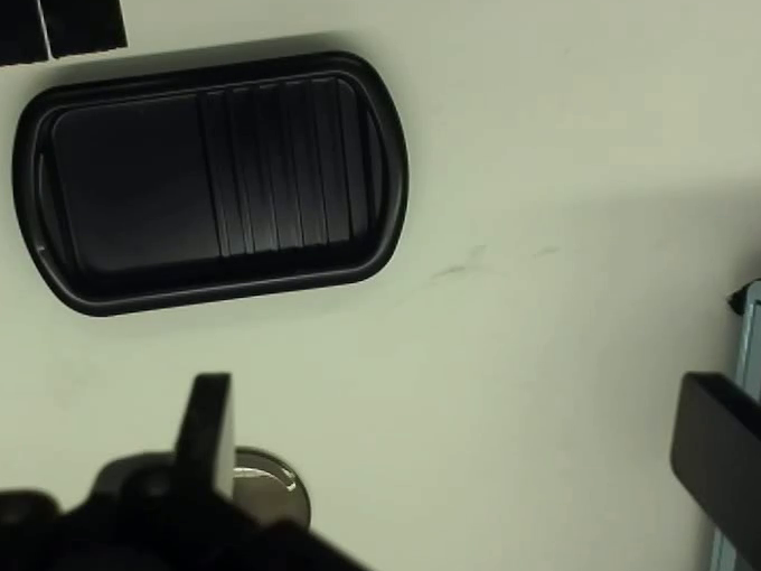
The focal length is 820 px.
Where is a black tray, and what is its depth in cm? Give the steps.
Location: (209, 179)
Opposite edges: (17, 209), (405, 159)
Size in pixels = √((405 - 17)² + (209 - 159)²) = 391 px
True size ≈ 25.7 cm
Depth = focal length · true size / size in pixels = 820 · 25.7 / 391 = 53.9 cm
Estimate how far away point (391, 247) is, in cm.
56.0
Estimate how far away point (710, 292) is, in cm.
60.9
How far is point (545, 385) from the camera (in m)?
0.625
